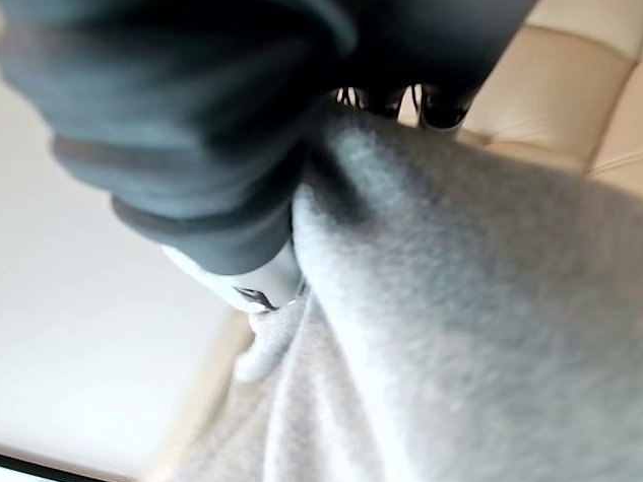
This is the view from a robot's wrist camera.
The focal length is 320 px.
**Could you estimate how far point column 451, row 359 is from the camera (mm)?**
69

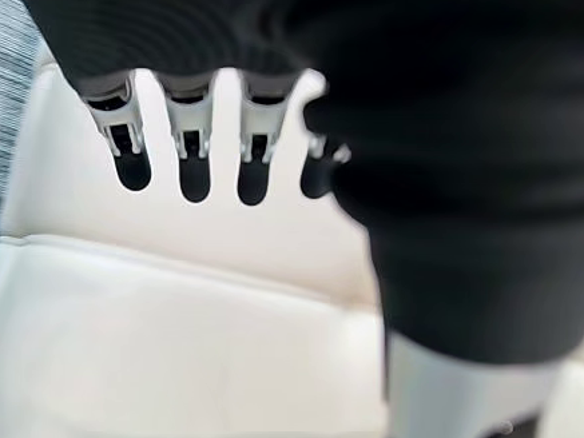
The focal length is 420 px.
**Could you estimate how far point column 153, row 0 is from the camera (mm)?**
72

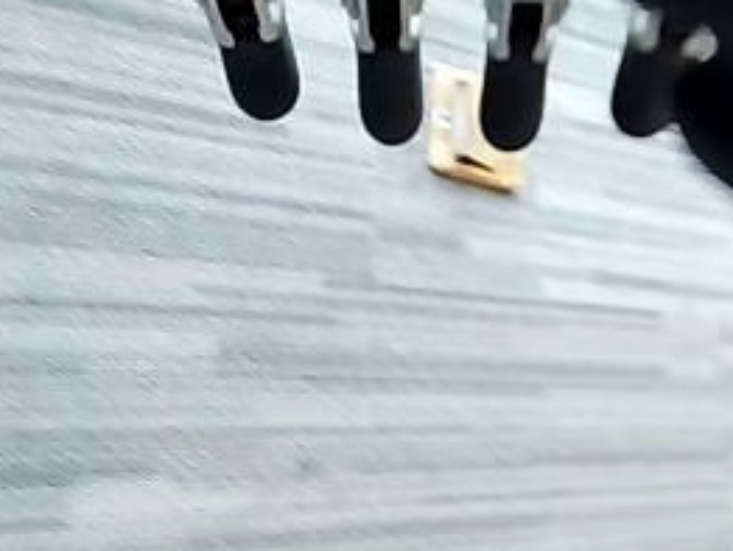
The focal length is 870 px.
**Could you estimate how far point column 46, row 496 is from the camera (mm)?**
612

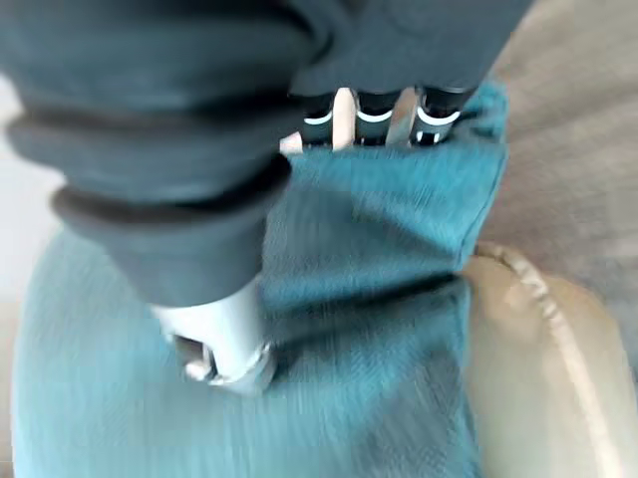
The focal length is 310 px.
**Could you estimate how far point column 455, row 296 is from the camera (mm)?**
129

